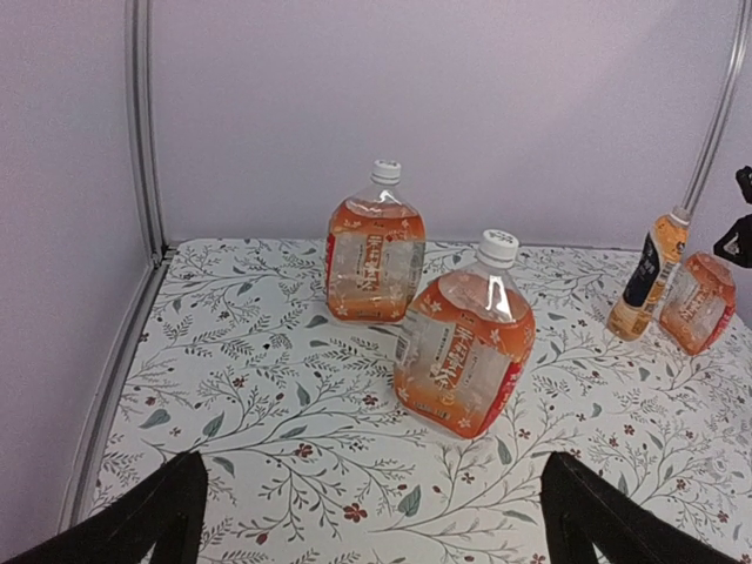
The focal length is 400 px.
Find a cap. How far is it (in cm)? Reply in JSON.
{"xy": [497, 249], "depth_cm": 28.5}
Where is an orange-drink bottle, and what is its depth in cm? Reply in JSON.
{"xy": [630, 316], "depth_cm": 50.0}
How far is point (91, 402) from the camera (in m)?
0.360
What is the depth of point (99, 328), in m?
0.413
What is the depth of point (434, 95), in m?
0.581
